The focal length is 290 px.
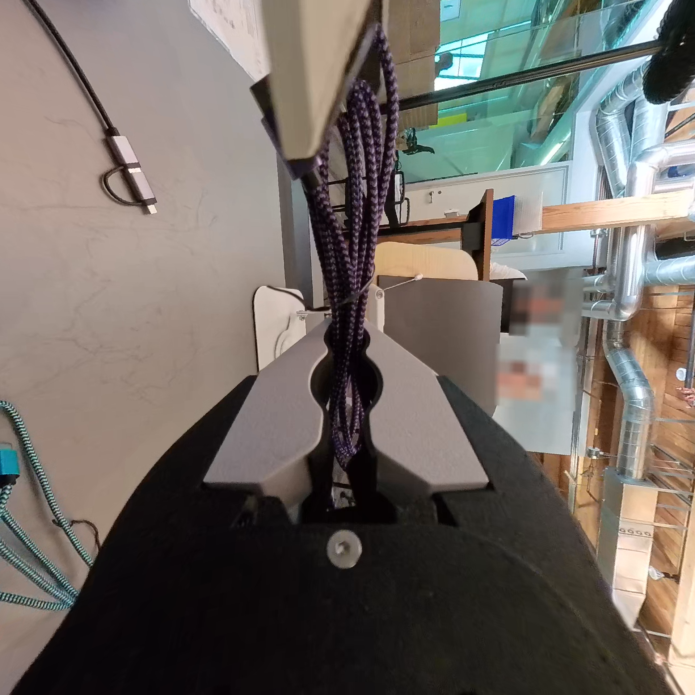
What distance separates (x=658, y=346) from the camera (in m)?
3.245

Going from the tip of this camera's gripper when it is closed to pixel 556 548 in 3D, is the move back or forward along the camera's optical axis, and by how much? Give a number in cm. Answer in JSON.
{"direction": "back", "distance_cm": 9.9}

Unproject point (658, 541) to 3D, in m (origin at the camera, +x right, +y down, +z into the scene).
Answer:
(3.570, 2.228, 3.346)

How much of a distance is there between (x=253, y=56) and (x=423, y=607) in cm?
60.2

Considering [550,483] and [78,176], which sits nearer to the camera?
[550,483]

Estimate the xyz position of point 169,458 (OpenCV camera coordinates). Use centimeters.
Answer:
(-4.2, 2.6, 6.8)

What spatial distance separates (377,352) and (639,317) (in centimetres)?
454.1

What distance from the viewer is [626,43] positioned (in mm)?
2384

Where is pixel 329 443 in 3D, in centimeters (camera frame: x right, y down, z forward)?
(-0.5, 2.5, 7.6)

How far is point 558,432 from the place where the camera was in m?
4.259

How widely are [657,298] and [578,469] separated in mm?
2469

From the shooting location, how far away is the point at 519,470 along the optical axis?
67 millimetres

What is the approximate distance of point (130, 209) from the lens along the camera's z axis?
24.9 cm

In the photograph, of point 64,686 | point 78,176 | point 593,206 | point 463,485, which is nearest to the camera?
point 64,686

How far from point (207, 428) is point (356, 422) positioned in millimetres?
69

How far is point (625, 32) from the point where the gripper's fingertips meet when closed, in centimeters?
432.5

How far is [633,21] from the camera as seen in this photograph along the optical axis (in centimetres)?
240.8

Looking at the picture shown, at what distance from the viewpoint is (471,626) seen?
4.1 cm

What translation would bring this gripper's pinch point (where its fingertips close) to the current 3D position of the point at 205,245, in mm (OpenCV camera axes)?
(-162, -101, 178)

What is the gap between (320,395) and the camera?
103mm

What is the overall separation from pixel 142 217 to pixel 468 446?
0.316m

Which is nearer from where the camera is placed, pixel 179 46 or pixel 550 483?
pixel 550 483

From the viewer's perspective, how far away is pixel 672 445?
317.8cm

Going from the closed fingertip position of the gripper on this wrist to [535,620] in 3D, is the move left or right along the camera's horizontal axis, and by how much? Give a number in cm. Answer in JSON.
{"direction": "right", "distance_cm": 2.7}

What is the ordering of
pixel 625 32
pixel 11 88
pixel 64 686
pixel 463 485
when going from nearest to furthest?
pixel 64 686
pixel 463 485
pixel 11 88
pixel 625 32

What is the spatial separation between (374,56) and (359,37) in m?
0.069

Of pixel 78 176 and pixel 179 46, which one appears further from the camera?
pixel 179 46
